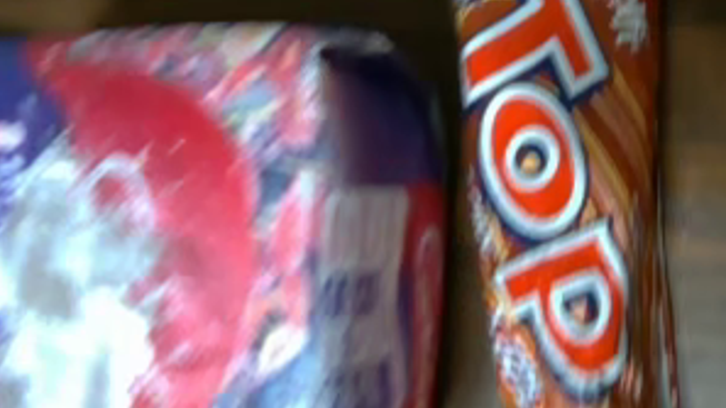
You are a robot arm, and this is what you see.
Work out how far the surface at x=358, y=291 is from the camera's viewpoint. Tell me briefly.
The camera is 15.5cm from the surface at x=358, y=291.
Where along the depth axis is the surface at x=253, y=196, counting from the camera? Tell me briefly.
Depth: 15.3cm.
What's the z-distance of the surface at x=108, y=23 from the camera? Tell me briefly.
Estimated at 24.8cm.
